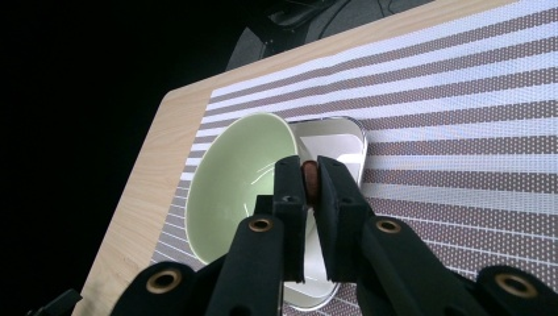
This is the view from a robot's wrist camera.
Is the pale green bowl seen at 230,178 further back in the scene than the brown wooden spoon seen at 309,179? (yes/no)

yes

How much deeper does the spot at pixel 99,285 sit in the image than the spot at pixel 438,37? Reply in plain English.

Around 9.4 inches deeper.

From the camera, how far is the white square plate seen at 338,140? Reply in plain English.

9.9 inches from the camera.

Camera-to-spot at pixel 101,148 range? Reply in plain English.

The camera is 41.5 inches from the spot at pixel 101,148.

Distance of the spot at pixel 249,120 from the lens? Reply in plain English.

Somewhere near 9.5 inches.

Camera-to-spot at pixel 215,236 range? Reply in plain English.

The camera is 9.5 inches from the spot at pixel 215,236.

Does the camera see the spot at pixel 433,223 at a greater distance than the spot at pixel 211,20? (yes/no)

no

